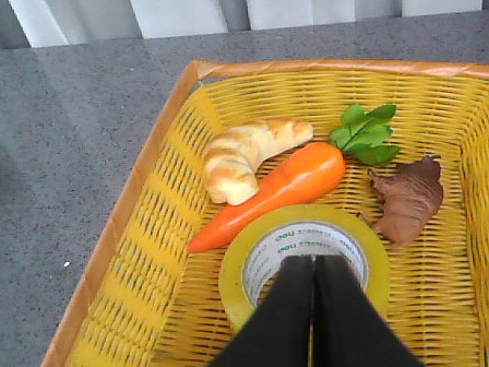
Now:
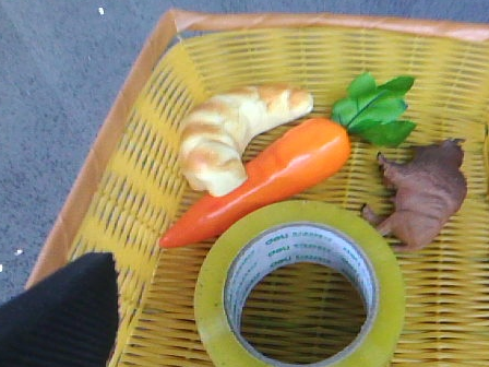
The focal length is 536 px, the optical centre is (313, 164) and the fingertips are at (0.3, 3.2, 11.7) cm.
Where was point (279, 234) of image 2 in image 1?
[287, 231]
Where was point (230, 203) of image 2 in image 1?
[246, 213]
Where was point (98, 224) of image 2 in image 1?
[139, 227]
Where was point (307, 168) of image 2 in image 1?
[309, 182]
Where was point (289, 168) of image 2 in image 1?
[295, 183]
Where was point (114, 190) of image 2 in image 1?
[151, 202]
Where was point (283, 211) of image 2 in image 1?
[289, 212]
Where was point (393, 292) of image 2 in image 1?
[380, 268]
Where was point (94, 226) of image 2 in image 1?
[136, 228]
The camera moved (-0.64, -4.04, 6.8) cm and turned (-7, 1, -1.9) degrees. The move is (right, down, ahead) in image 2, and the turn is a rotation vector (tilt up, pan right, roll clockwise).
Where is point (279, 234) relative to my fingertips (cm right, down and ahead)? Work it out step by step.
Same point in image 1: (287, 231)
Lens distortion: small
Corrected for the turn = (287, 231) rotated by (7, -1, 1.9) degrees = (277, 164)
Shift in y = 164 - 234 = -70 px
Pixels from centre = 164 - 164 = 0 px
Depth = (focal length * move down - pixels from centre * move ahead) / shift = (536 * (-4.04) - 0 * 6.8) / (-70) = (-2165.44 - 0) / (-70) = -2165.44 / (-70) = 30.9 cm
Right of the camera = (x - centre x) * depth / focal length = (279 - 313) * 30.9 / 536 = -2.0 cm
Down from the camera = (y - centre y) * depth / focal length = (234 - 164) * 30.9 / 536 = 4.0 cm
From the fingertips = (right, down, depth) - fingertips = (-2.0, 4.0, 30.9) - (0.3, 3.2, 11.7) = (-2.3, 0.8, 19.2) cm
Would the fingertips close on that exact spot? no
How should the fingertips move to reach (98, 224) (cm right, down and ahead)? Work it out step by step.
Same point in image 1: (139, 227)
Lens distortion: small
Corrected for the turn = (139, 227) rotated by (7, -1, 1.9) degrees = (129, 155)
Shift in y = 155 - 224 = -69 px
Pixels from centre = 155 - 164 = -9 px
Depth = (focal length * move down - pixels from centre * move ahead) / shift = (536 * (-4.04) - (-9) * 6.8) / (-69) = (-2165.44 - (-61.2)) / (-69) = -2104.24 / (-69) = 30.5 cm
Right of the camera ~ -12.1 cm
Down from the camera ~ 3.4 cm
From the fingertips = (right, down, depth) - fingertips = (-12.1, 3.4, 30.5) - (0.3, 3.2, 11.7) = (-12.4, 0.2, 18.8) cm
Would the fingertips close on that exact spot? no
